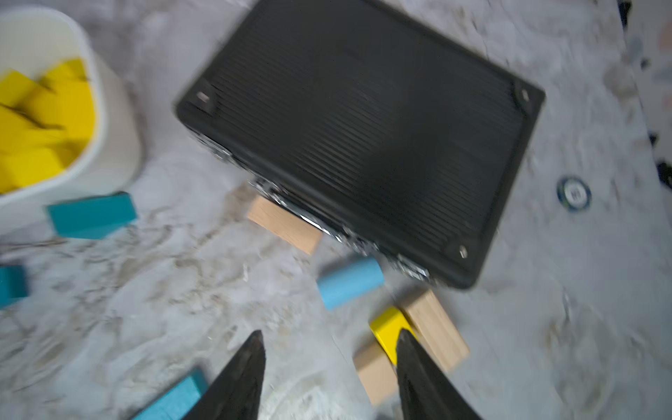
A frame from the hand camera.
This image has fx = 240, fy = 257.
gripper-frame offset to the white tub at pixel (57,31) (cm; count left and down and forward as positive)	(25.9, -12.8, 20.2)
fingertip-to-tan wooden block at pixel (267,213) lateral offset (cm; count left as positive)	6.6
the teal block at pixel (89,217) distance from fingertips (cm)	25.6
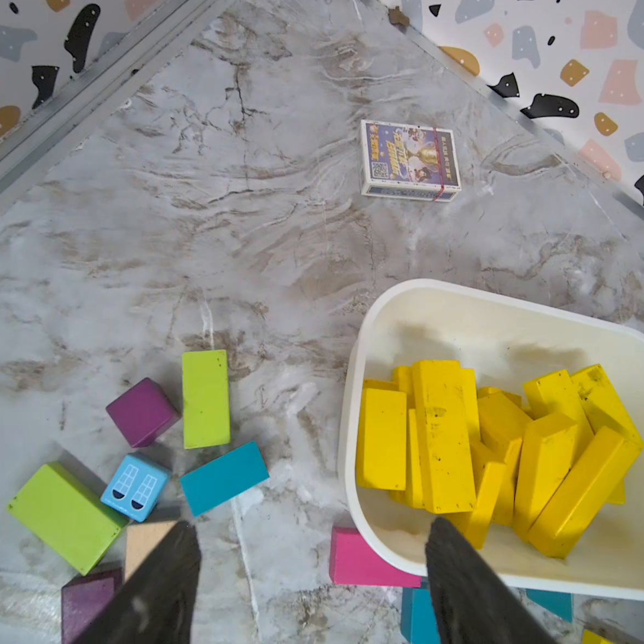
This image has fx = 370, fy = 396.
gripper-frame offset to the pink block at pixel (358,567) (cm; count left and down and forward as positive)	(-2.9, 14.8, 8.6)
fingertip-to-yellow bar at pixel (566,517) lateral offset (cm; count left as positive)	-16.8
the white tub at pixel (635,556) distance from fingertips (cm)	28.0
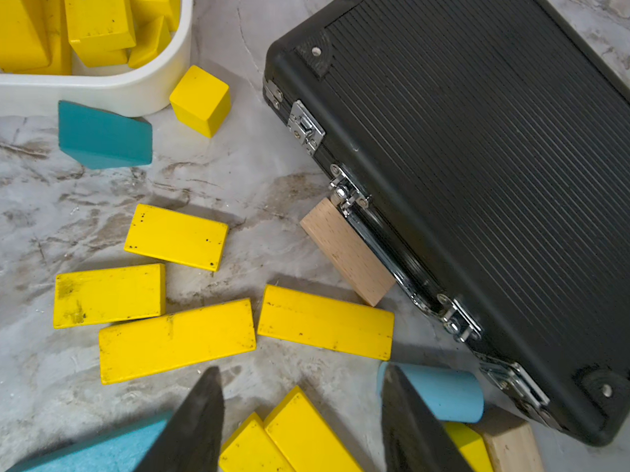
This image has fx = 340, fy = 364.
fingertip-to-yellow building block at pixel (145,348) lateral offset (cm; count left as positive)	9.7
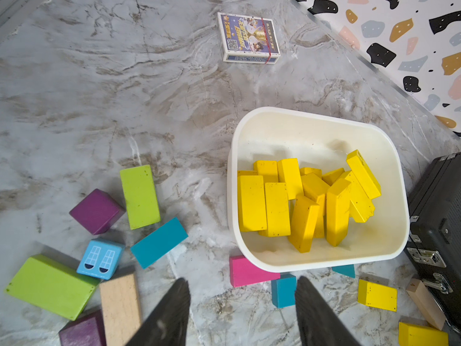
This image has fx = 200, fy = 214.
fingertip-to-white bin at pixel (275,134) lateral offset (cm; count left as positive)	-4.3
